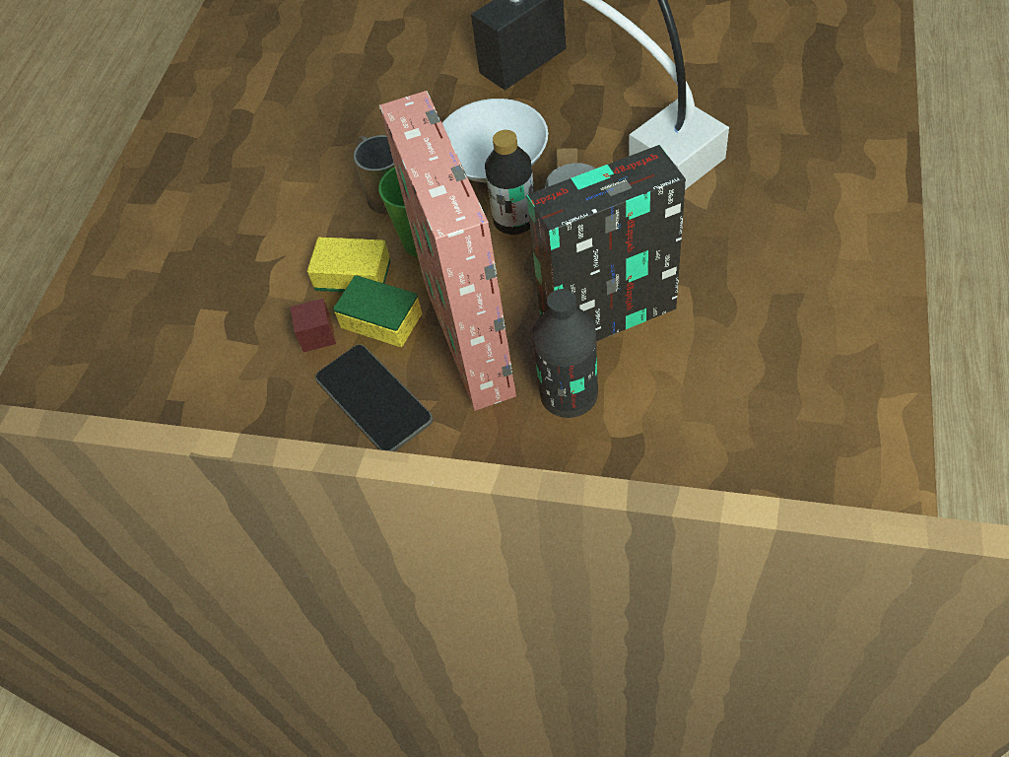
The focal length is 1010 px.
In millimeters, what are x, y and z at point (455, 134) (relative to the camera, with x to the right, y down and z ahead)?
(-69, -345, 1430)

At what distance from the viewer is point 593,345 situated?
109.0 centimetres

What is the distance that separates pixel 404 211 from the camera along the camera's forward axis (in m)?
1.247

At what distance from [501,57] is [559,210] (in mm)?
491

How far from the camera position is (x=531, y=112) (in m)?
1.416

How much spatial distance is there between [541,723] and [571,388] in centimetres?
35.5

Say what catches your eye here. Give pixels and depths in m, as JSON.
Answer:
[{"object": "sponge", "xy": [377, 310], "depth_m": 1.240}, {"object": "phone", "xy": [373, 398], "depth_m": 1.208}]

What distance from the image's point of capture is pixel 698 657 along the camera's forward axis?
2.506 feet

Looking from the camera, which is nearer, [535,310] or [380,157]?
[535,310]

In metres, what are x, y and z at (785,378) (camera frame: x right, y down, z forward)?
(0.327, 0.001, 1.177)

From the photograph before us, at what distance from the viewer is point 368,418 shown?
1193mm

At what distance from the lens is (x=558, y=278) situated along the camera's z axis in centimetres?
110.6

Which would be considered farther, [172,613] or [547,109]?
[547,109]

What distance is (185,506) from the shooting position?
2.299 ft

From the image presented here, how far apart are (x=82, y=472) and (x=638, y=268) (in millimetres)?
666

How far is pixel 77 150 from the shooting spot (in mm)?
2876

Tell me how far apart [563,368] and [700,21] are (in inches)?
29.13
